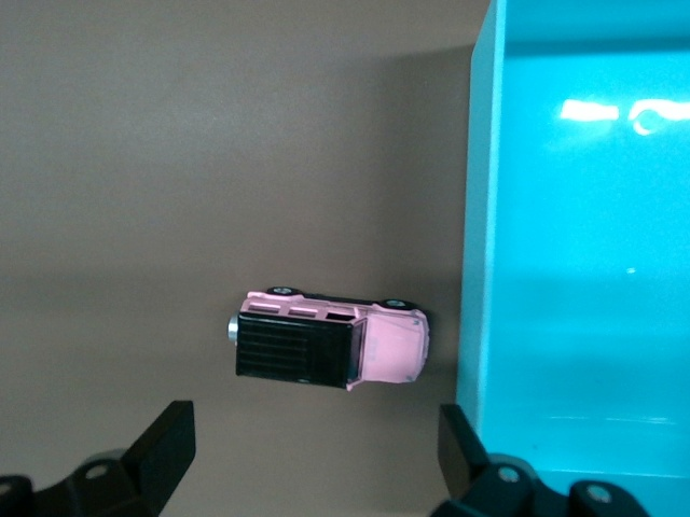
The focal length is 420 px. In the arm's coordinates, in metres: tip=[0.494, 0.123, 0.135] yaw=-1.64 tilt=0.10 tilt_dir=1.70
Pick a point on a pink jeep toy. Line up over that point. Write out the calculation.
Pink jeep toy: at (329, 347)
Going straight down, the gripper lands at: (342, 339)
Gap right in the picture ≈ -0.008 m
Gap up in the picture ≈ -0.006 m
Picture right, in the arm's axes = (cos(yaw), sin(yaw)) = (cos(-1.64), sin(-1.64)) = (-0.069, -0.998)
Picture up, in the arm's axes = (-sin(yaw), cos(yaw)) = (0.998, -0.069)
Move = gap right × picture right + gap up × picture up = -0.008 × (-0.069, -0.998) + (-0.006) × (0.998, -0.069) = (-0.005, 0.008) m
Goal = tip + move = (0.494, 0.123) + (-0.005, 0.008) = (0.489, 0.131) m
Length of the move = √((-0.005)² + 0.008²) = 0.009 m
Lined up before moving (within 0.02 m)? 0.009 < 0.02, so yes
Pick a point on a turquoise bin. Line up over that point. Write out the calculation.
Turquoise bin: at (571, 270)
Going straight down, the gripper lands at: (342, 339)
Gap right in the picture ≈ 0.152 m
Gap up in the picture ≈ 0.034 m
Picture right, in the arm's axes = (cos(yaw), sin(yaw)) = (cos(-1.64), sin(-1.64)) = (-0.069, -0.998)
Picture up, in the arm's axes = (-sin(yaw), cos(yaw)) = (0.998, -0.069)
Move = gap right × picture right + gap up × picture up = 0.152 × (-0.069, -0.998) + 0.034 × (0.998, -0.069) = (0.023, -0.154) m
Goal = tip + move = (0.494, 0.123) + (0.023, -0.154) = (0.517, -0.031) m
Length of the move = √(0.023² + (-0.154)²) = 0.156 m
Lined up before moving (within 0.02 m)? 0.156 ≥ 0.02, so no
